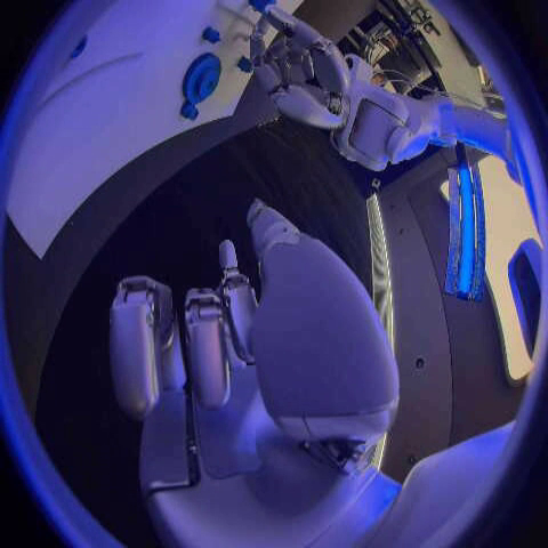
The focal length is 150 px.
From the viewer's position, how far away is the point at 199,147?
0.293 metres

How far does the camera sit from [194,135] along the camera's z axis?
0.246m

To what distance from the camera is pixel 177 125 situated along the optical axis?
0.169 meters

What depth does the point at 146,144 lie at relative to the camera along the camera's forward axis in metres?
0.141

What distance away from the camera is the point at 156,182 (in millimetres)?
234

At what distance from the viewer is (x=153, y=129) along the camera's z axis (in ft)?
0.440

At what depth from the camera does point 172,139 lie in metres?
0.200

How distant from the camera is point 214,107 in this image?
0.211 metres
